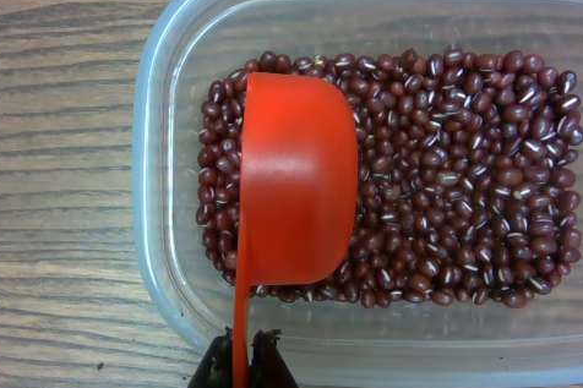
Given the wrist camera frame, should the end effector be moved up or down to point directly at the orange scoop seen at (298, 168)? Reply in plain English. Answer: The gripper, to aim squarely at the orange scoop, must move in the image up.
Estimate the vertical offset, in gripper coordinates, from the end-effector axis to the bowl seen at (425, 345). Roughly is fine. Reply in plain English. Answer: For the arm to point straight at the bowl seen at (425, 345), its up/down shift in the end effector's frame is 2 inches down.
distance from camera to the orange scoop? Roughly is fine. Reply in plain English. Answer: The estimated depth of the orange scoop from the camera is 4 inches.
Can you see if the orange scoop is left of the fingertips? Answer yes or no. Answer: No.
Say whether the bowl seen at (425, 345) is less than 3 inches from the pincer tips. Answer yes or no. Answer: No.
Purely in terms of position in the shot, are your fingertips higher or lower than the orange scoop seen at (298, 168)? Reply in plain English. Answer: The fingertips are lower in the shot.
